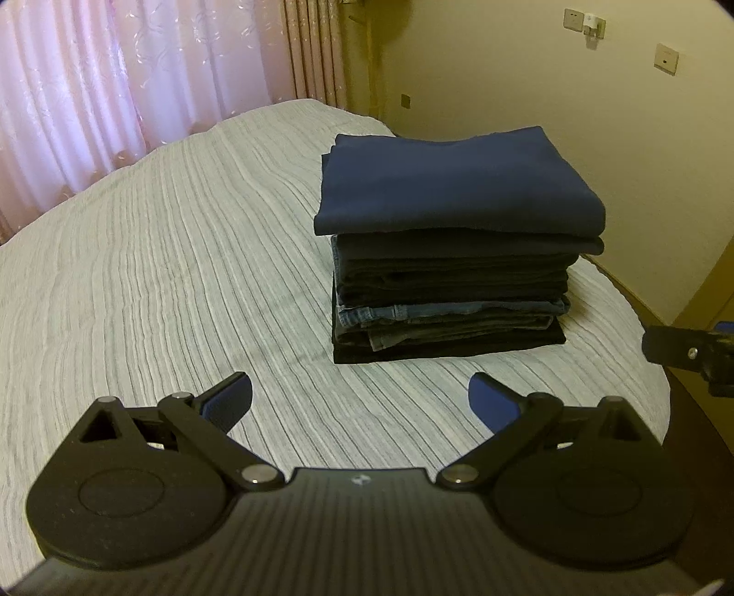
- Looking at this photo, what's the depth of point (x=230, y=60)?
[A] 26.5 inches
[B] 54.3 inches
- [B] 54.3 inches
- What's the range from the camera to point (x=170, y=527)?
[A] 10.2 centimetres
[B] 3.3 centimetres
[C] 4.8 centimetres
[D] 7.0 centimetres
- [C] 4.8 centimetres
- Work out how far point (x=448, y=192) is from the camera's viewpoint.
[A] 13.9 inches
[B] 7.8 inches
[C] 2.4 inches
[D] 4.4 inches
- [A] 13.9 inches
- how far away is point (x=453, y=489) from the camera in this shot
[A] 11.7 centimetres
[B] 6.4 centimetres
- [B] 6.4 centimetres
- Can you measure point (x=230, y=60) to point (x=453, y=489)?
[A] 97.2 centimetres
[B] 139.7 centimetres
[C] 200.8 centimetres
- [C] 200.8 centimetres
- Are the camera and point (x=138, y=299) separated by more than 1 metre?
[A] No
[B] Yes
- [A] No
